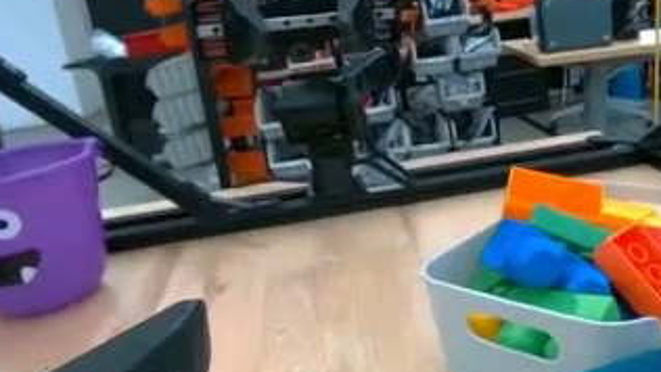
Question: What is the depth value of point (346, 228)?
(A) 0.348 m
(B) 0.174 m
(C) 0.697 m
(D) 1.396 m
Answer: C

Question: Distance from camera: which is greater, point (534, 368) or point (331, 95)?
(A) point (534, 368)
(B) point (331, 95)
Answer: B

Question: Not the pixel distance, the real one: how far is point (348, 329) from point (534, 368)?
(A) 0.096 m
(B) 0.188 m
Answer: B

